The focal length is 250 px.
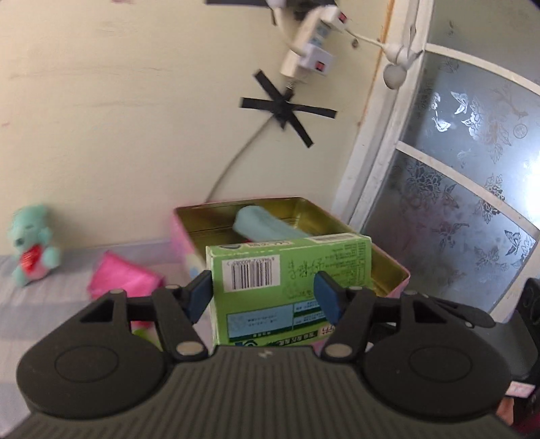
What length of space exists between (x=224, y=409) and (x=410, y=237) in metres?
0.622

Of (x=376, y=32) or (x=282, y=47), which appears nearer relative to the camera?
(x=282, y=47)

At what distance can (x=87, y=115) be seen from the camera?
25.6cm

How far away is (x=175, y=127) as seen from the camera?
1.119 feet

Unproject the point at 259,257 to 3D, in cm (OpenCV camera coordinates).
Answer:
(-0.2, 2.0, 12.7)

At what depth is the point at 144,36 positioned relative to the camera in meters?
0.240

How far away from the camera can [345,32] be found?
1.305 feet

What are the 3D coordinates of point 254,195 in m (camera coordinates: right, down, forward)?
(-0.018, -0.044, 0.501)

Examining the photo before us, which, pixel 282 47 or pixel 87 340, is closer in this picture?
pixel 87 340

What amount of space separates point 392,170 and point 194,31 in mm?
532

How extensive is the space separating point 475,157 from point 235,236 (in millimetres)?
541

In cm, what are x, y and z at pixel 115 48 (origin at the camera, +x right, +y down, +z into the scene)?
(-19.2, -21.9, 22.8)

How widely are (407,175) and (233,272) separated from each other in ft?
1.847

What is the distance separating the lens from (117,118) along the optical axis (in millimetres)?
284

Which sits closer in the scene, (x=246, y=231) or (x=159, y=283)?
(x=159, y=283)

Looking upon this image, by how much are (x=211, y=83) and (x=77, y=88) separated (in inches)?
7.79

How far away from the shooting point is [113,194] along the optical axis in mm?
336

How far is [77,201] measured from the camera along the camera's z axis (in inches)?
11.95

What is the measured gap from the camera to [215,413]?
40 millimetres

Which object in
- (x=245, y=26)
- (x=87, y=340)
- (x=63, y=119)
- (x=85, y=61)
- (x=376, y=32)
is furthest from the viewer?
(x=376, y=32)

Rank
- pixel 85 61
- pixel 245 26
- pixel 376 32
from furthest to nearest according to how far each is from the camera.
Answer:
1. pixel 376 32
2. pixel 245 26
3. pixel 85 61

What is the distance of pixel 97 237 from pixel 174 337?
0.380 metres

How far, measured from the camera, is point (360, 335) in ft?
0.213
